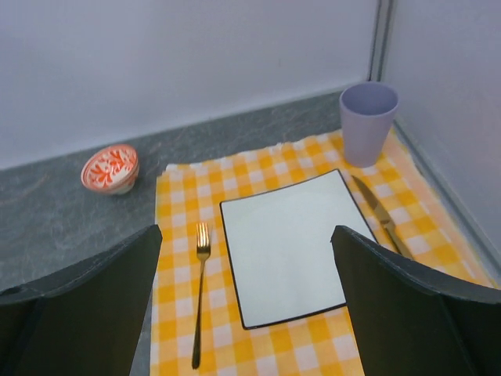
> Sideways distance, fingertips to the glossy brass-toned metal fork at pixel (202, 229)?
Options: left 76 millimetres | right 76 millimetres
left 76 millimetres
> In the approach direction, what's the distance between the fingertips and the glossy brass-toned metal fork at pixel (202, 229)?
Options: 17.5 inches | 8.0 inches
8.0 inches
